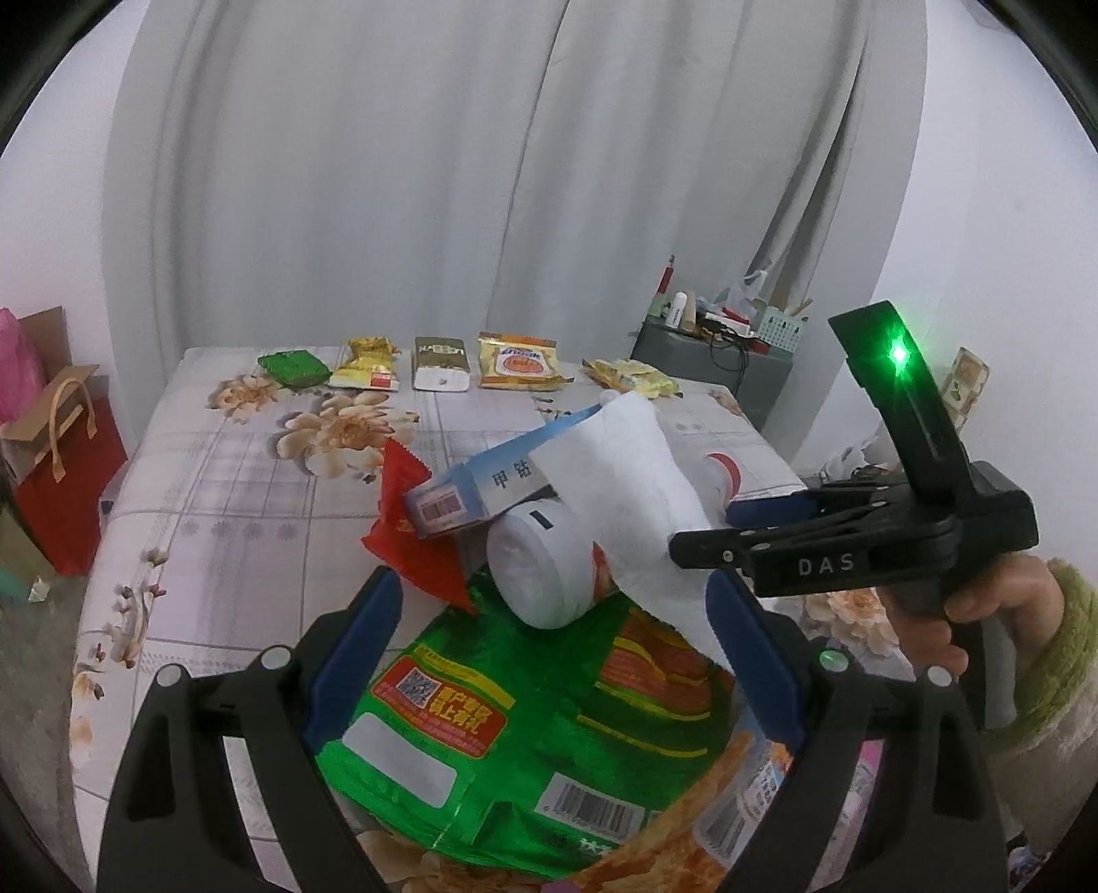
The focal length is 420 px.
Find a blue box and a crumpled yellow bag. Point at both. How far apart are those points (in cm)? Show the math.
Blue box: pixel (474, 492), depth ~ 20.5 cm
Crumpled yellow bag: pixel (632, 378), depth ~ 48.0 cm
Gap across the image ~ 17.3 cm
Depth gap = 48.0 - 20.5 = 27.5 cm
Total distance = sqrt(gap across the image**2 + depth gap**2) = sqrt(17.3**2 + 27.5**2) = 32.5 cm
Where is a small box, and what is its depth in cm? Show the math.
Location: (441, 363)
Edge pixels: (413, 364), (469, 364)
Size in pixels = 469 - 413 = 56 px
Physical size ~ 5.6 cm
Distance from the camera = focal length * physical size / size in pixels = 420 * 5.6 / 56 = 42.0 cm
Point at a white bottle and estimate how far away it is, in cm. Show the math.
Location: (543, 584)
Edge pixels: (511, 509), (579, 618)
Size in pixels = sqrt((579 - 511)**2 + (618 - 509)**2) = 128 px
Physical size ~ 6.3 cm
Distance from the camera = focal length * physical size / size in pixels = 420 * 6.3 / 128 = 20.7 cm
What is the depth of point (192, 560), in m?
0.187
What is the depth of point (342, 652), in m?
0.073
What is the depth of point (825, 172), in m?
1.038
